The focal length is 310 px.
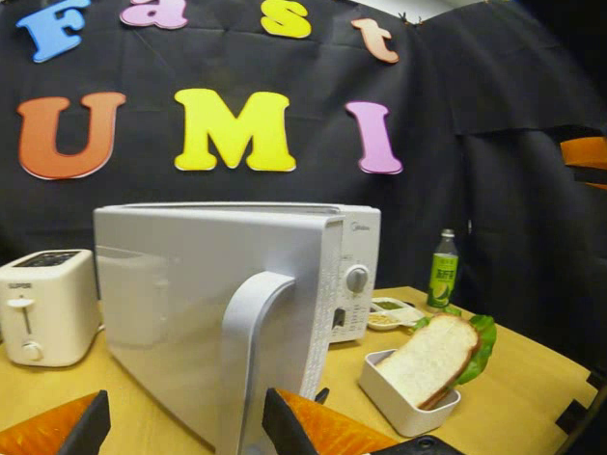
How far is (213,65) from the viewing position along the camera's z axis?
2.539 ft

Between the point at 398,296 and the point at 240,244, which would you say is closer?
the point at 240,244

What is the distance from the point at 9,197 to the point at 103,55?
540mm

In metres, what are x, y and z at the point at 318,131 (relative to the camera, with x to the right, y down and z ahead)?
(0.063, -0.319, 0.884)

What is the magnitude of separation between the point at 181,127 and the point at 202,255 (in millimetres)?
685

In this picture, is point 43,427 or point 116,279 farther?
point 116,279

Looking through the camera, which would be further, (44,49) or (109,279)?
(44,49)

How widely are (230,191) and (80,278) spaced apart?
499 mm

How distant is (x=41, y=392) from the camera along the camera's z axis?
7.97 inches

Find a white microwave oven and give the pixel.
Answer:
(340, 268)

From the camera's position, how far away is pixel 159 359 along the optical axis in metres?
0.223

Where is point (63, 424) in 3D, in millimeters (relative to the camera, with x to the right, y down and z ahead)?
(-82, 84, 65)

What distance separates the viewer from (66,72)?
0.575 metres

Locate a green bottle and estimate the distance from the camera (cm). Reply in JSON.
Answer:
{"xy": [443, 270], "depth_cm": 64.1}

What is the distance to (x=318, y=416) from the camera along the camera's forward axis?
4.27 inches

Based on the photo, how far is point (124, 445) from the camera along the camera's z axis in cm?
17.2

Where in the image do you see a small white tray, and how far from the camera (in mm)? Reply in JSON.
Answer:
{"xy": [396, 403], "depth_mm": 272}

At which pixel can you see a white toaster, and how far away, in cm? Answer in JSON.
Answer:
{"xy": [44, 307], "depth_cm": 26.0}

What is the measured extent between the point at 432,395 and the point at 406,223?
782 millimetres

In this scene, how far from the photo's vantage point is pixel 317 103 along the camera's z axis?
88.8 cm

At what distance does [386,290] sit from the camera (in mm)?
847
